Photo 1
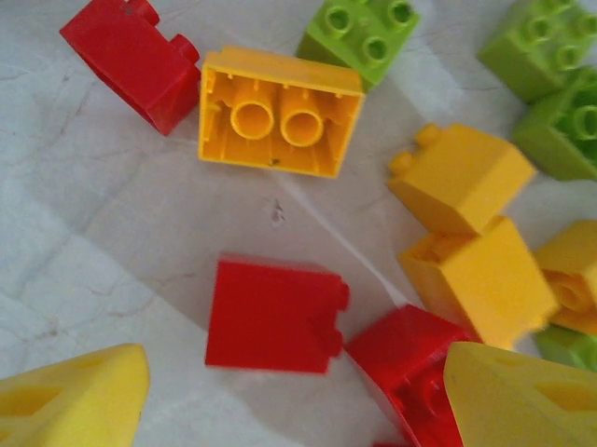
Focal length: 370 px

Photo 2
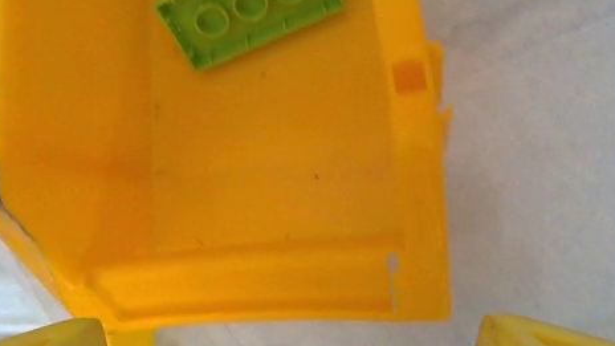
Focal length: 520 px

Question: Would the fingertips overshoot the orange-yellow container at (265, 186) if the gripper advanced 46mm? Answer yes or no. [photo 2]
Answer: No.

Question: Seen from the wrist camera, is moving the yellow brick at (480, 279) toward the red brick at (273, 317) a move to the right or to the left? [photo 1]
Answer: left

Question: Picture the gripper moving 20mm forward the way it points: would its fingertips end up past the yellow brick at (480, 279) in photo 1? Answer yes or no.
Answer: No.

